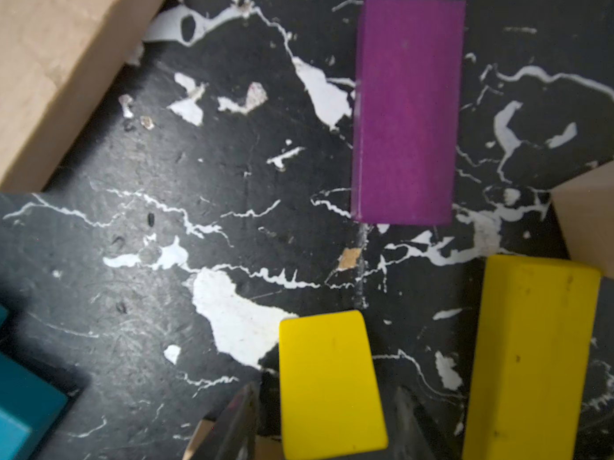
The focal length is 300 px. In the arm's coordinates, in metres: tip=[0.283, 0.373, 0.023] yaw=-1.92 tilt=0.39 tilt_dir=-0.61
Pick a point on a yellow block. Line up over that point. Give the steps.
Yellow block: pixel (330, 363)
Spot straight below the gripper: (328, 402)
Offset right in the picture ≈ 0.000 m
Offset up in the picture ≈ 0.016 m
Picture right, in the arm's axes = (cos(yaw), sin(yaw)) = (cos(-1.92), sin(-1.92)) = (-0.342, -0.940)
Picture up, in the arm's axes = (-sin(yaw), cos(yaw)) = (0.940, -0.342)
Move = offset right × picture right + offset up × picture up = 0.000 × (-0.342, -0.940) + 0.016 × (0.940, -0.342) = (0.015, -0.005) m
New position = tip + move = (0.283, 0.373) + (0.015, -0.005) = (0.298, 0.368) m
Distance to move = √(0.015² + (-0.005)²) = 0.016 m
Lined up to begin with (within 0.02 m)? 0.016 < 0.02, so yes
